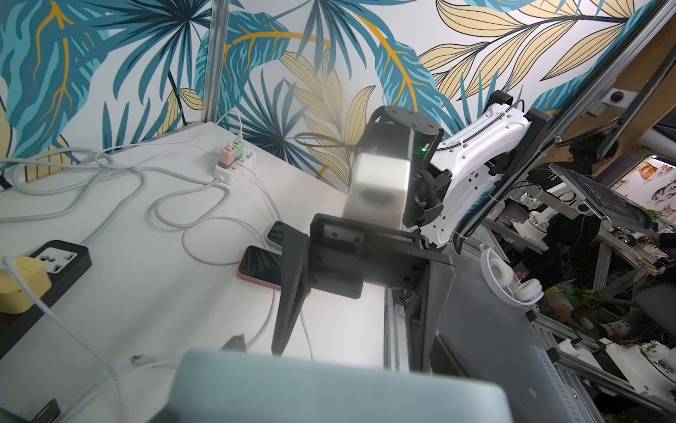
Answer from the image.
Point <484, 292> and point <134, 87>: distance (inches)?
43.6 in
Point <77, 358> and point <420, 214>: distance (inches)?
17.7 in
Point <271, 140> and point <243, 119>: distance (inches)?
4.6 in
